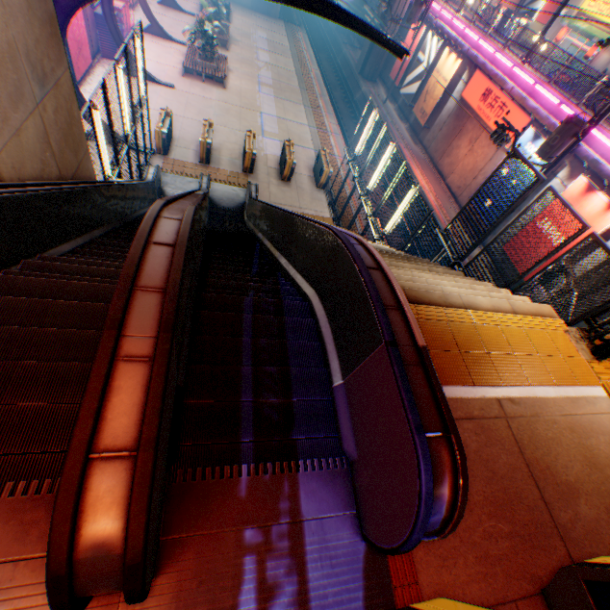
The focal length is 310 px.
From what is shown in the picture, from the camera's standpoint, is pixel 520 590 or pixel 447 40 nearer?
pixel 520 590

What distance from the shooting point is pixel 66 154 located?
5.65 metres

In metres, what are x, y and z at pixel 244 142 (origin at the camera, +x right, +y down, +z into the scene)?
(-3.13, -8.45, 16.02)

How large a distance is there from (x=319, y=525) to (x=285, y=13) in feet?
162

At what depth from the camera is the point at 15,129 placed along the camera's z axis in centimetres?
417

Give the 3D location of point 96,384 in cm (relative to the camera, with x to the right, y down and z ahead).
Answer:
(-114, 43, 168)

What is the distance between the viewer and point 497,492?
3.12 m

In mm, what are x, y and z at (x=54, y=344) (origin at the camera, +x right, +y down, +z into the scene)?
(-2194, 349, 2689)

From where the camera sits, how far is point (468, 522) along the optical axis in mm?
2855

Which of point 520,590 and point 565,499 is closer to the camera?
point 520,590

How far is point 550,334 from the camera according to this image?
4.93 m

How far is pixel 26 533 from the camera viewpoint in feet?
6.38

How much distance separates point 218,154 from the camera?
51.8 feet

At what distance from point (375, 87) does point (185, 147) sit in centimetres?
2434

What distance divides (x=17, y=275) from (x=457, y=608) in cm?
484

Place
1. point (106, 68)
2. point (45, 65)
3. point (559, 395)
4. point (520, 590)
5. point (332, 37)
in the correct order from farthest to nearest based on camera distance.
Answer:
point (332, 37) > point (106, 68) > point (45, 65) > point (559, 395) > point (520, 590)

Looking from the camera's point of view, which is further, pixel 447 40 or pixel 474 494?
pixel 447 40

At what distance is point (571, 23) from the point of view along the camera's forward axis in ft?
81.2

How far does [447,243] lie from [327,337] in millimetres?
6332

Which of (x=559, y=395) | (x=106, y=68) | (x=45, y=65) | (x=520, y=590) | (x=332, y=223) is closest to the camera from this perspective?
(x=520, y=590)

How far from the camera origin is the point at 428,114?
2310 centimetres

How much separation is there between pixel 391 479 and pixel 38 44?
7196 millimetres

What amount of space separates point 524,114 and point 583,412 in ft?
61.0
